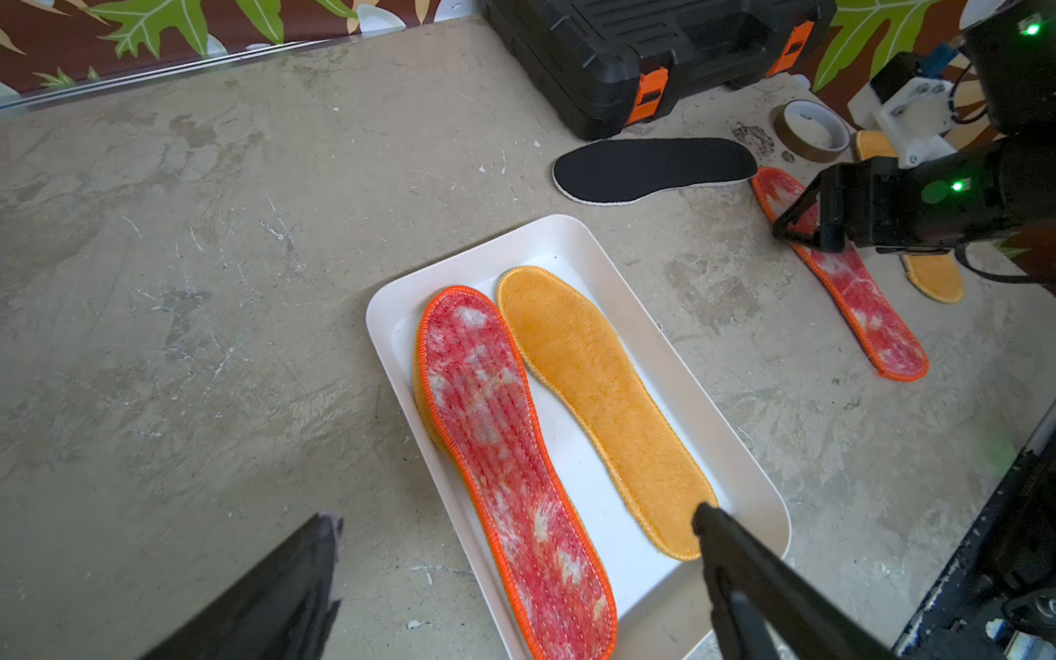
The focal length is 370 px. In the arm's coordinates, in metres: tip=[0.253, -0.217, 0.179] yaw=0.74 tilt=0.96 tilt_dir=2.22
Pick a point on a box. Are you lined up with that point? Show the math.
Box: pixel (568, 451)
Going straight down, the gripper lands at: (494, 533)
Offset right in the image ≈ 0.052 m
Offset up in the image ≈ 0.050 m
Image right, in the arm's axes = (cos(yaw), sin(yaw)) = (cos(0.74), sin(0.74)) = (0.738, 0.674)
Image up, in the arm's axes = (-sin(yaw), cos(yaw)) = (-0.674, 0.738)
Move = offset right × image right + offset up × image up = 0.052 × (0.738, 0.674) + 0.050 × (-0.674, 0.738) = (0.005, 0.072) m
Target = tip + move = (0.253, -0.217) + (0.005, 0.072) = (0.258, -0.145) m
Length of the move = √(0.005² + 0.072²) = 0.072 m
Lined up (within 0.02 m)? 0.072 ≥ 0.02, so no
